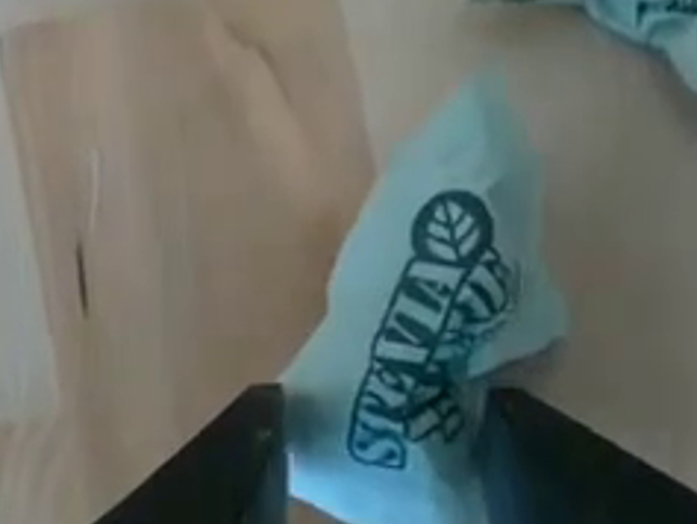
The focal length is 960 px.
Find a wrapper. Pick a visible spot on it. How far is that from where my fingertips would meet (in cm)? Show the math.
Where the fingertips would meet: at (390, 428), depth ≈ 11.0 cm
Wrapper: at (430, 348), depth ≈ 10.1 cm
Ahead = object depth - fingertip depth = 10.1 - 11.0 = -0.9 cm
Right of the fingertips ≈ 0.3 cm
Down from the fingertips ≈ -1.0 cm
Total distance = √(ahead² + right² + down²) = √((-0.9)² + 0.3² + (-1.0)²) = 1.4 cm
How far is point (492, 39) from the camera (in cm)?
11.5
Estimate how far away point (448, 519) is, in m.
0.103
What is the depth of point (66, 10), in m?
0.118
